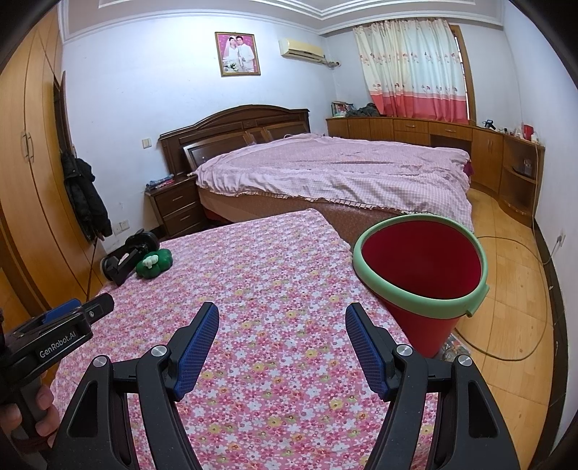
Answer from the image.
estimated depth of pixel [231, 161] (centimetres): 182
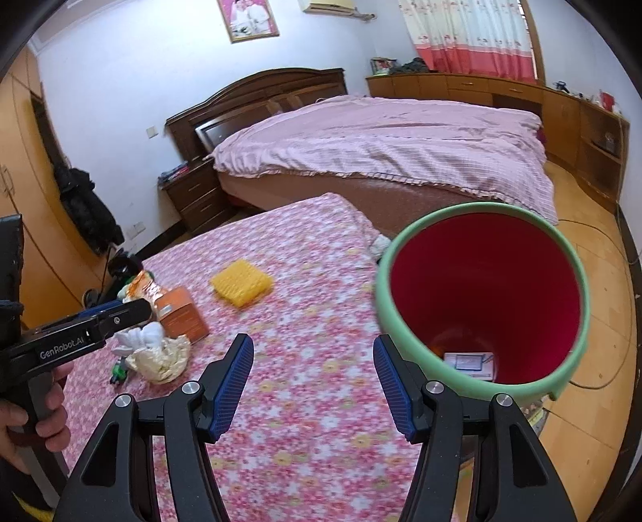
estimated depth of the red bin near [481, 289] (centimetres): 31
